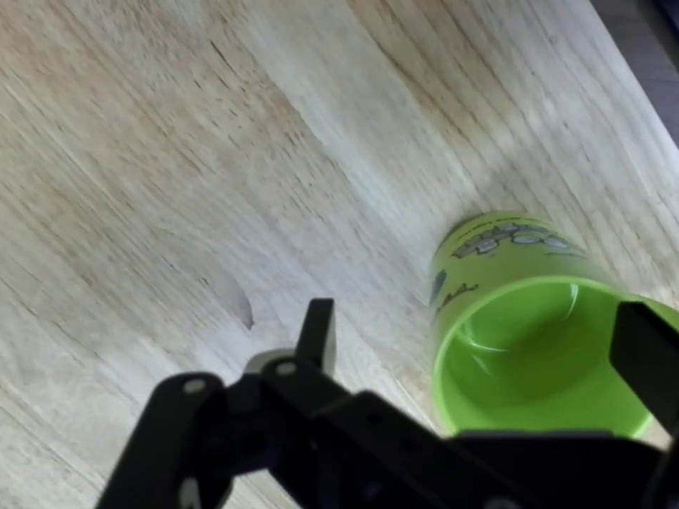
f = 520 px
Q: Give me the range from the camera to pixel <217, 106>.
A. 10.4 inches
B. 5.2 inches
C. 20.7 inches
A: A. 10.4 inches
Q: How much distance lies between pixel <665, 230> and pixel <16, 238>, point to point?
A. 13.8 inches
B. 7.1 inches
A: A. 13.8 inches
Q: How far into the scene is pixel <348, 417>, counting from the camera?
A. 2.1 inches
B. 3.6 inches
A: B. 3.6 inches
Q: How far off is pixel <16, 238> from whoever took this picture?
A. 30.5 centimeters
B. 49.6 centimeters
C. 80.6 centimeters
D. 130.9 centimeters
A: A. 30.5 centimeters
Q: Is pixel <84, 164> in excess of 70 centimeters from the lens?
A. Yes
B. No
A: B. No
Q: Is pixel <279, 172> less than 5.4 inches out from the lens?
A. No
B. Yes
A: A. No
